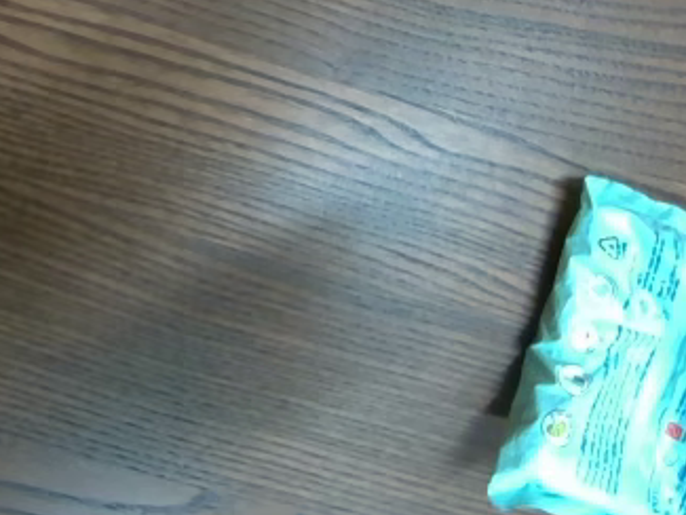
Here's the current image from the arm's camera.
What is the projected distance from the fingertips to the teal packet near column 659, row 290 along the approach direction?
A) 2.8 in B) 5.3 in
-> B
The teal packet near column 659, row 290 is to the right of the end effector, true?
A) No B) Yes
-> B
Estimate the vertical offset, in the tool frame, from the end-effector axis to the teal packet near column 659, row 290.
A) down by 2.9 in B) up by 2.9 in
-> A
